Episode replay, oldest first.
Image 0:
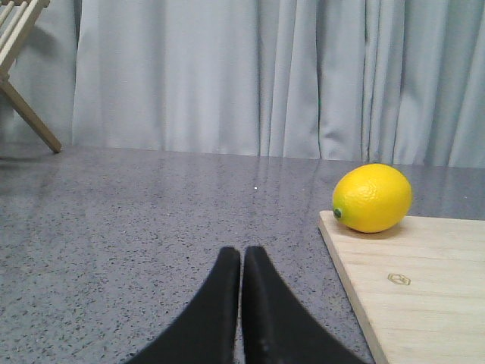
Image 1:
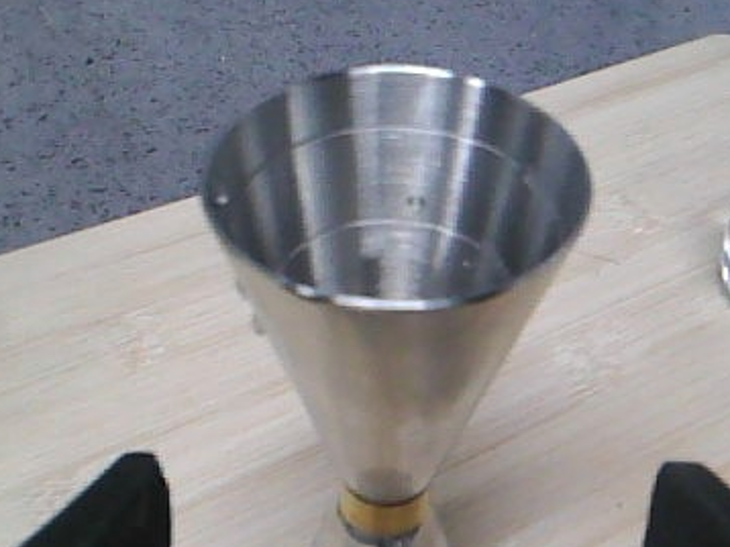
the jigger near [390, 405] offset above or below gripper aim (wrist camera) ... up by 1.3 cm
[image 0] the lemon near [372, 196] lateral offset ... right by 12.4 cm
